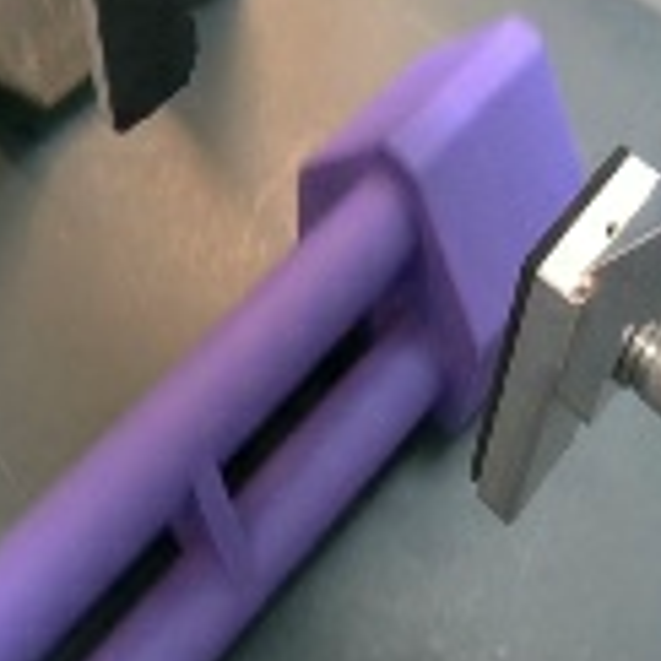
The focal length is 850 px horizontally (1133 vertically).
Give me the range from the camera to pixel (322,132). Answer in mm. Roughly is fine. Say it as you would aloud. Two hundred thirty-six millimetres
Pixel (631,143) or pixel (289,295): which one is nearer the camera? Pixel (289,295)
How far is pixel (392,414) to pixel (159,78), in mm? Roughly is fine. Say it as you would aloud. Seventy-one millimetres
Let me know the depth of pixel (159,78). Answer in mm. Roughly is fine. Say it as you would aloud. One hundred seventy-seven millimetres
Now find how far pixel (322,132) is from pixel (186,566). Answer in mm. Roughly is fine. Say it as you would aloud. One hundred twelve millimetres
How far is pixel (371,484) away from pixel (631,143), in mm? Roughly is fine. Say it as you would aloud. One hundred fifteen millimetres
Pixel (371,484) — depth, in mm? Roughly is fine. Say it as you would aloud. One hundred eighty-seven millimetres
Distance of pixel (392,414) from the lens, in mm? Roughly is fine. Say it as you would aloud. One hundred seventy-five millimetres
